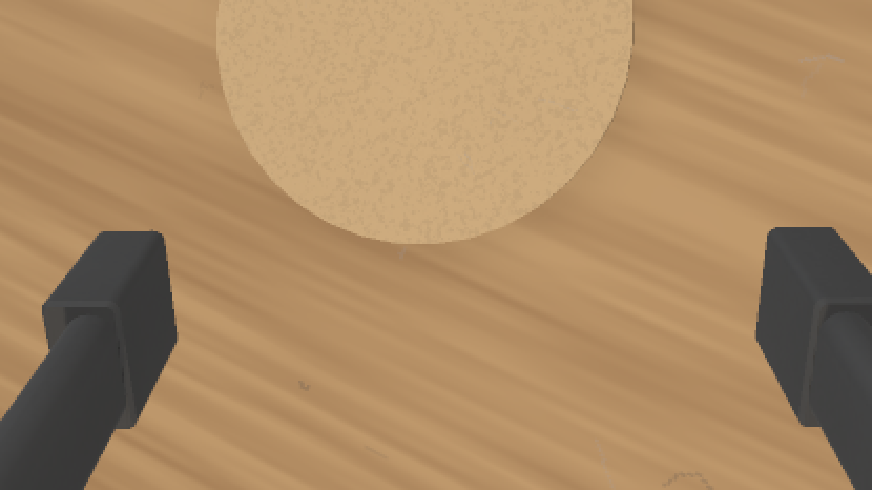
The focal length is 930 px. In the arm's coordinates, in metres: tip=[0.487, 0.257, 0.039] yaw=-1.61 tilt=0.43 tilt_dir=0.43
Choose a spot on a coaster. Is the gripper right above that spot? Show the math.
Coaster: pixel (425, 30)
Going straight down, the gripper lands at: (536, 230)
Gap right in the image ≈ -0.024 m
Gap up in the image ≈ 0.042 m
Image right, in the arm's axes = (cos(yaw), sin(yaw)) = (cos(-1.61), sin(-1.61)) = (-0.039, -0.999)
Image up, in the arm's axes = (-sin(yaw), cos(yaw)) = (0.999, -0.039)
Move = gap right × image right + gap up × image up = -0.024 × (-0.039, -0.999) + 0.042 × (0.999, -0.039) = (0.043, 0.022) m
New position = tip + move = (0.487, 0.257) + (0.043, 0.022) = (0.530, 0.279) m
Distance to move = √(0.043² + 0.022²) = 0.048 m
Lined up (within 0.02 m)? 0.048 ≥ 0.02, so no
